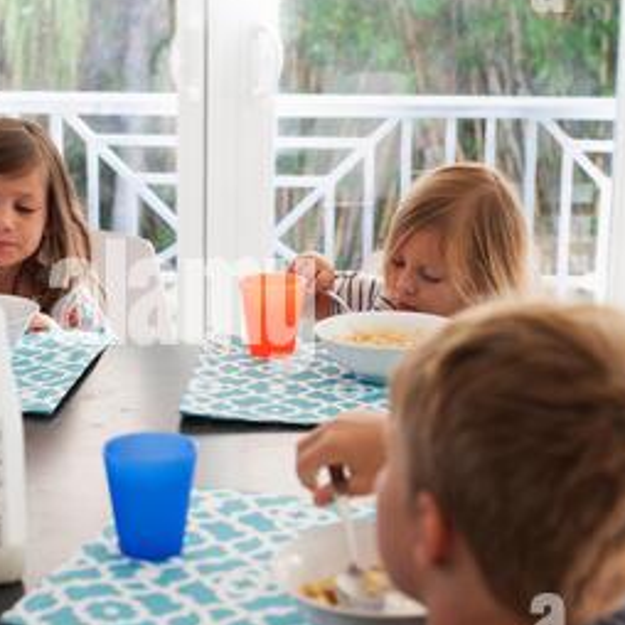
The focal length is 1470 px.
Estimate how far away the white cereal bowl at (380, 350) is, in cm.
155.4
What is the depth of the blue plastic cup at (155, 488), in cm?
102.3
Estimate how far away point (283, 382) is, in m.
1.454
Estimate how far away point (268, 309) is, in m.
1.566
